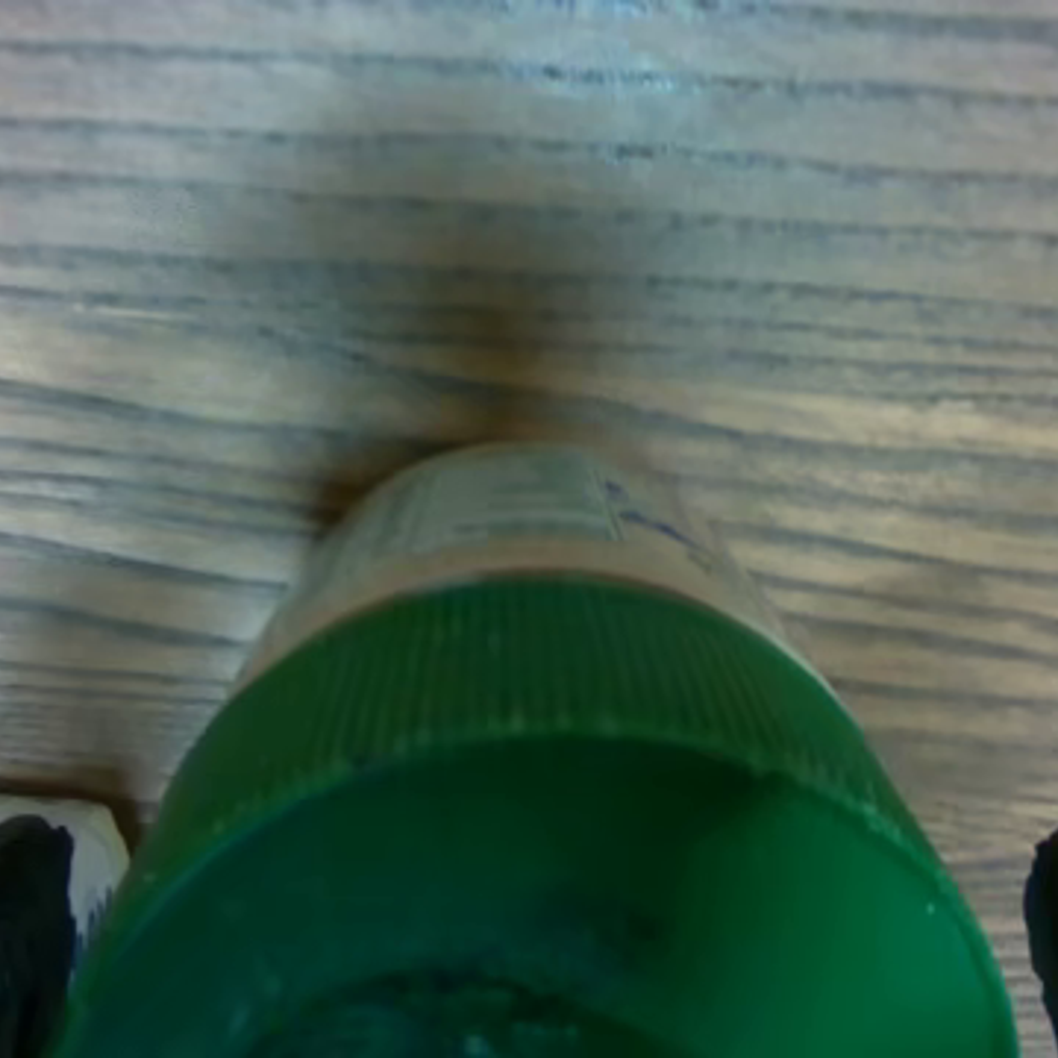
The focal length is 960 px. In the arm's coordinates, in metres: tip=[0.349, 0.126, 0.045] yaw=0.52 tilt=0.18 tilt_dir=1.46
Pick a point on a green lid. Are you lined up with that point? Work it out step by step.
Green lid: at (539, 836)
Going straight down, the gripper lands at: (536, 659)
Offset right in the picture ~ -0.005 m
Offset up in the picture ~ 0.025 m (as if seen from straight overhead; perspective puts the point's pixel below the landing spot)
Picture right, in the arm's axes = (cos(yaw), sin(yaw)) = (cos(0.52), sin(0.52)) = (0.868, 0.497)
Picture up, in the arm's axes = (-sin(yaw), cos(yaw)) = (-0.497, 0.868)
Move = offset right * picture right + offset up * picture up = -0.005 * (0.868, 0.497) + 0.025 * (-0.497, 0.868) = (-0.017, 0.019) m
New position = tip + move = (0.349, 0.126) + (-0.017, 0.019) = (0.332, 0.145) m
Length of the move = sqrt((-0.017)**2 + 0.019**2) = 0.025 m
Lined up (within 0.02 m)? 0.025 >= 0.02, so no
